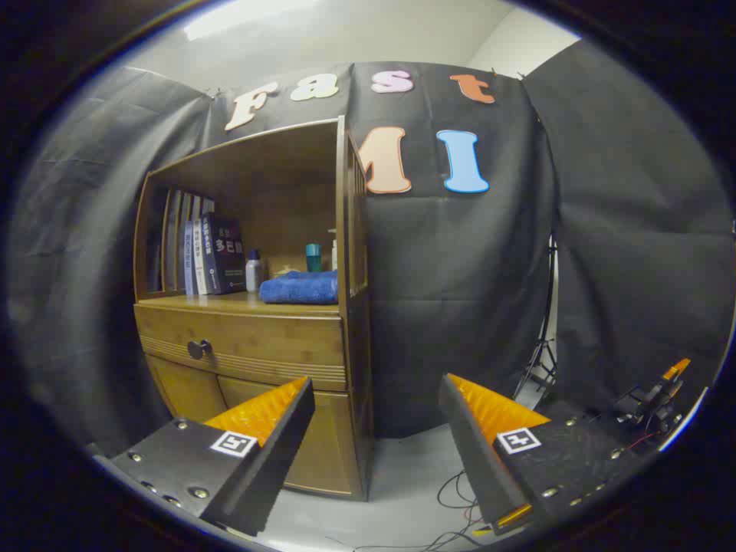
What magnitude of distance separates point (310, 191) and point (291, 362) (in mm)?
582

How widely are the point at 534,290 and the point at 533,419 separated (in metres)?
0.89

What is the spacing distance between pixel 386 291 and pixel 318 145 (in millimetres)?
510

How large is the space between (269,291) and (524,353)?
3.062 ft

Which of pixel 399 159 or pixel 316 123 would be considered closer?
pixel 316 123

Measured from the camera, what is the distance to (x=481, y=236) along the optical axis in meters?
0.74

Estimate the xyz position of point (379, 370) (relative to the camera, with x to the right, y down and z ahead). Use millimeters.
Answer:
(37, 362, 784)

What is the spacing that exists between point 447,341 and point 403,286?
26.1cm

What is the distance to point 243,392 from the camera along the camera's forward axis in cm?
38.4

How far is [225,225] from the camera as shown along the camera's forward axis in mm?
680

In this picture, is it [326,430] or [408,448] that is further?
[408,448]

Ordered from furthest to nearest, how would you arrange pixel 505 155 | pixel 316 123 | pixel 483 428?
pixel 505 155 > pixel 316 123 > pixel 483 428

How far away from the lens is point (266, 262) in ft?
2.46

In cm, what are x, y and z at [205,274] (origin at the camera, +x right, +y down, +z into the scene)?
(-46.3, -0.9, 61.2)

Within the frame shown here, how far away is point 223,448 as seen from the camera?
0.148 ft

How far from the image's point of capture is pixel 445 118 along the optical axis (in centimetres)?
71.9

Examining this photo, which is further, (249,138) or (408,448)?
(408,448)

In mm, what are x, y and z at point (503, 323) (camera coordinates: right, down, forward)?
(467, 187, 766)

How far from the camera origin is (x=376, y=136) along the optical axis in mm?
736

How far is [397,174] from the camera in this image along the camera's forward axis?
2.433 ft

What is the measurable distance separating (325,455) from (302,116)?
46.72 inches

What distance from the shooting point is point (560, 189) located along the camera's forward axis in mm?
661

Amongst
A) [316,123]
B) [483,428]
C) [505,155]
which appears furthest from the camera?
[505,155]
